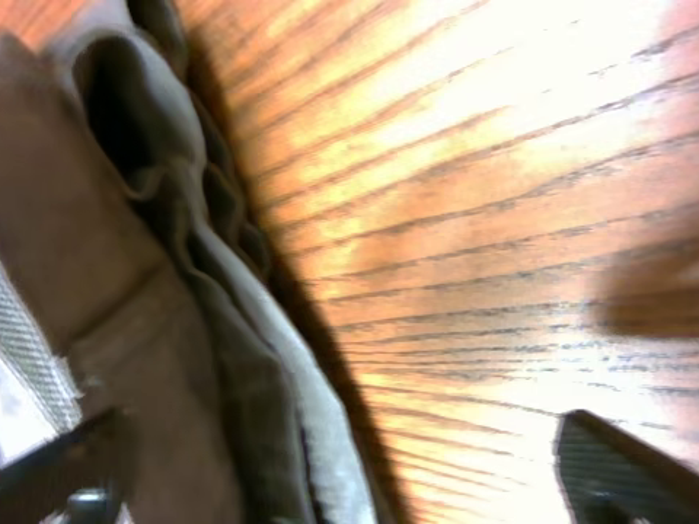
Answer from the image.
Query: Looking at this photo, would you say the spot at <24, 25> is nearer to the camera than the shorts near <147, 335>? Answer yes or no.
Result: No.
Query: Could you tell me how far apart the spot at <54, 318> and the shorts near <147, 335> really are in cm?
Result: 2.7 cm.
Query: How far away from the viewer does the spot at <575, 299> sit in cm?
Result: 10.7 cm.
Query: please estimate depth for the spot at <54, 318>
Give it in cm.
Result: 10.6 cm.
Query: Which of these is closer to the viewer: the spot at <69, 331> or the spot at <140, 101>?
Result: The spot at <69, 331>.
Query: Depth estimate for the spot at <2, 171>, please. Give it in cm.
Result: 10.2 cm.
